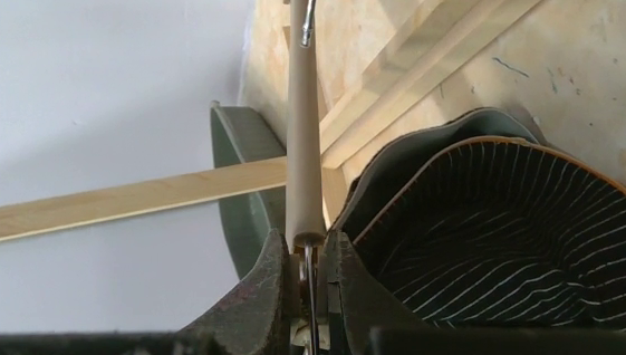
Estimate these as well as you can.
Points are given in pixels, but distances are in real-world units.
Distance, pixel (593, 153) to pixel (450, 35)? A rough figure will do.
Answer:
Approximately 77 millimeters.
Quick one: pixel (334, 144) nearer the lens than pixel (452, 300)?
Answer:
no
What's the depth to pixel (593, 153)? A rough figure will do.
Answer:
Roughly 183 millimeters from the viewpoint.
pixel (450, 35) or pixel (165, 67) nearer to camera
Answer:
Pixel (450, 35), it seems.
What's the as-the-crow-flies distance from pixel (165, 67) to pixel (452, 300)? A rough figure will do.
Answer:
Around 609 millimeters, point to point.
